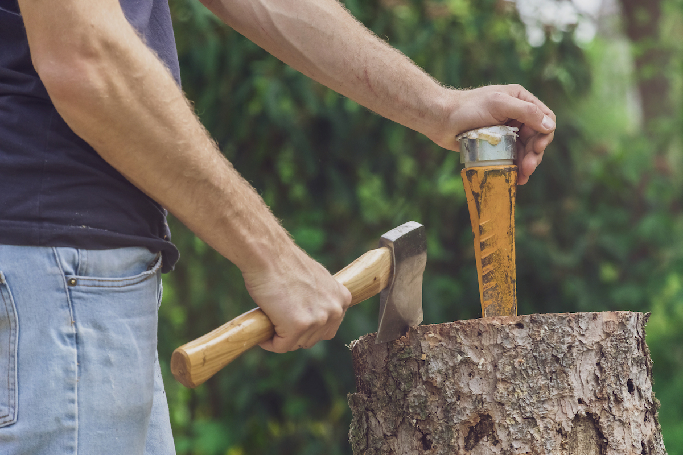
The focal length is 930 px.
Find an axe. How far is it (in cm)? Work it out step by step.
Pixel: (357, 278)
Edge pixels: (171, 370), (424, 262)
Size in pixels = √((424 - 171)² + (370 - 262)²) = 275 px
True size ≈ 33.8 cm
Distance = focal length × true size / size in pixels = 930 × 33.8 / 275 = 114.3 cm
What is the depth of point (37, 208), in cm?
90.0
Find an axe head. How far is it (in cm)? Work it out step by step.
Pixel: (403, 281)
Edge pixels: (393, 338), (411, 221)
Size in pixels = √((411 - 393)² + (338 - 221)²) = 118 px
True size ≈ 15.0 cm
Distance = focal length × true size / size in pixels = 930 × 15.0 / 118 = 118.2 cm
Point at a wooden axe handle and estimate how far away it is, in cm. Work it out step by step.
Pixel: (260, 327)
Edge pixels: (173, 372), (390, 261)
Size in pixels = √((390 - 173)² + (372 - 261)²) = 244 px
True size ≈ 26.4 cm
Distance = focal length × true size / size in pixels = 930 × 26.4 / 244 = 100.6 cm
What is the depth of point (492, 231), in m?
1.22
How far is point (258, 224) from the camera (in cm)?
97.4
